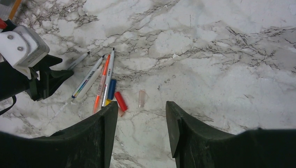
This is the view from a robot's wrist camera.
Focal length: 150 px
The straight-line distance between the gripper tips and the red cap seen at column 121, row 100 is 17.3 centimetres.
